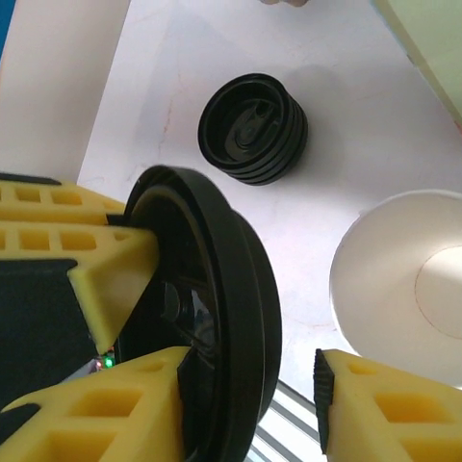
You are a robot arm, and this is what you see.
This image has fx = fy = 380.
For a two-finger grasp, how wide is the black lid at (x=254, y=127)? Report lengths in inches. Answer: 3.8 in.
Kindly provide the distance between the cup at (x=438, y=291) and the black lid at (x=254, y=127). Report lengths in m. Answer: 0.198 m.
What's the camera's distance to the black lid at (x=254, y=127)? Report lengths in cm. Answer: 33.5 cm.
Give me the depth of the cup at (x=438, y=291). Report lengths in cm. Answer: 25.9 cm.
